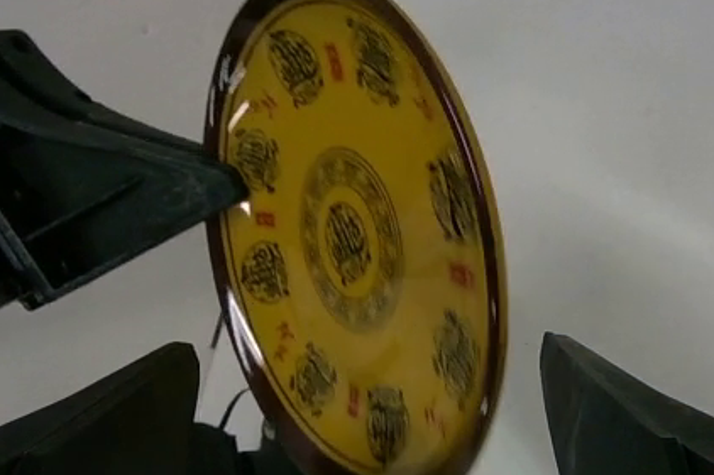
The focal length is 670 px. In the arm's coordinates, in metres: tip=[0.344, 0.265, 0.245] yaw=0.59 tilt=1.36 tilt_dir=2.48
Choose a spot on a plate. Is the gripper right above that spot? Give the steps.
Plate: pixel (356, 237)
Going straight down, the gripper lands at: (456, 363)
Gap right in the image ≈ -0.032 m
Gap up in the image ≈ 0.041 m
Image right, in the arm's axes = (cos(yaw), sin(yaw)) = (cos(0.59), sin(0.59)) = (0.831, 0.556)
Image up, in the arm's axes = (-sin(yaw), cos(yaw)) = (-0.556, 0.831)
Move = gap right × image right + gap up × image up = -0.032 × (0.831, 0.556) + 0.041 × (-0.556, 0.831) = (-0.049, 0.016) m
Target = tip + move = (0.344, 0.265) + (-0.049, 0.016) = (0.295, 0.281) m
Distance to move = √((-0.049)² + 0.016²) = 0.052 m
Lined up (within 0.02 m)? 0.052 ≥ 0.02, so no
